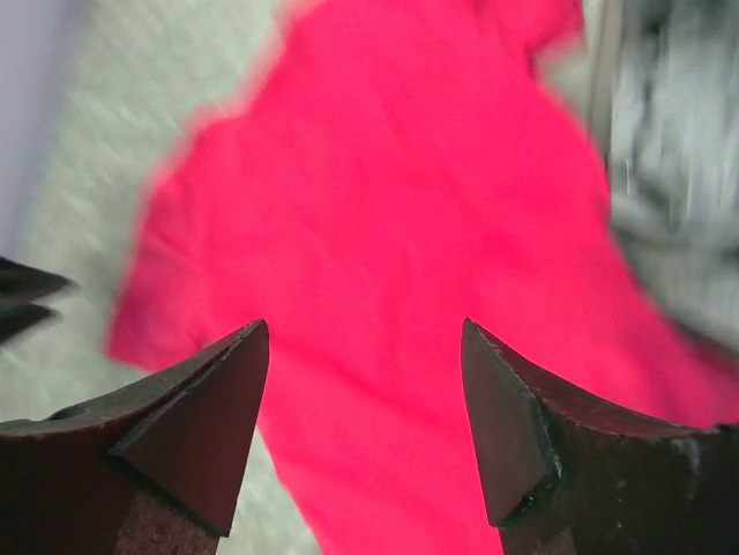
L/R of the bright pinkish-red cloth t-shirt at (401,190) w.r.t. gripper = right
